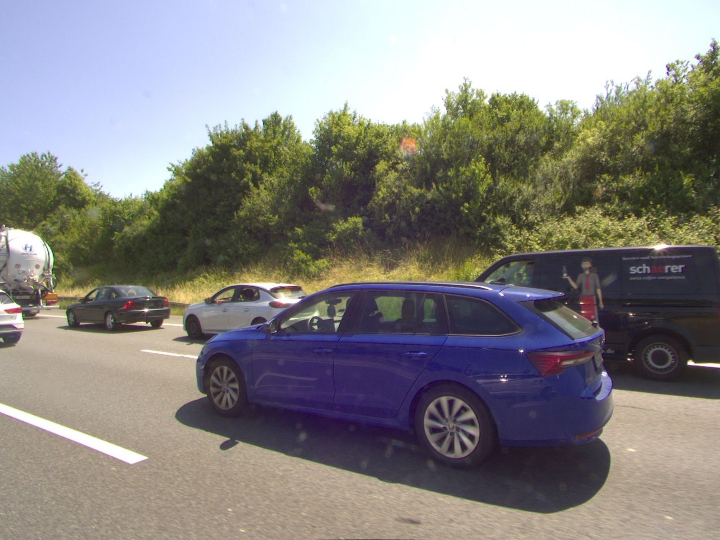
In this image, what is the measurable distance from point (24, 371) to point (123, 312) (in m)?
6.40

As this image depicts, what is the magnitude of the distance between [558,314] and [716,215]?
1622 centimetres

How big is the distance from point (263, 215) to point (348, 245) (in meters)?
8.45

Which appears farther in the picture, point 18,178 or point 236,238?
point 18,178

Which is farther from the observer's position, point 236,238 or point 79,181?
point 79,181

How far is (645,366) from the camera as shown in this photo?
6.38 m

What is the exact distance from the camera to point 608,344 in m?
3.30

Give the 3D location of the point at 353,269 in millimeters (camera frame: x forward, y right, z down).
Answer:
(23151, -349, -21)

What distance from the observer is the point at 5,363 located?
329 inches

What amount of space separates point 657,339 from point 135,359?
9047 mm

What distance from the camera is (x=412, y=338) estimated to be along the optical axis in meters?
3.76

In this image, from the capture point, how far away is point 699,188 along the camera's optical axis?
16.8 meters

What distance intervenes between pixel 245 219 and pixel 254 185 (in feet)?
7.35

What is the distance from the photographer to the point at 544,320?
11.0 feet

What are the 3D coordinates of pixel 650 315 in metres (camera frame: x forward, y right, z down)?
(6.33, 4.21, 0.63)

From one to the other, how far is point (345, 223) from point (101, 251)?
28.0 m

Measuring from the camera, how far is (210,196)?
103ft

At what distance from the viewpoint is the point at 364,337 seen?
157 inches

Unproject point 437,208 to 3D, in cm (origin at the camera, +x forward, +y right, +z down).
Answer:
(2319, 408, -311)

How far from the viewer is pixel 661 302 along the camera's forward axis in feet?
20.5

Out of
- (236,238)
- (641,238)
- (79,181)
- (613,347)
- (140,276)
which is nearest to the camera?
(613,347)

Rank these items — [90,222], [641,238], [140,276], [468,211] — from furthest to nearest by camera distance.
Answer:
1. [90,222]
2. [140,276]
3. [468,211]
4. [641,238]
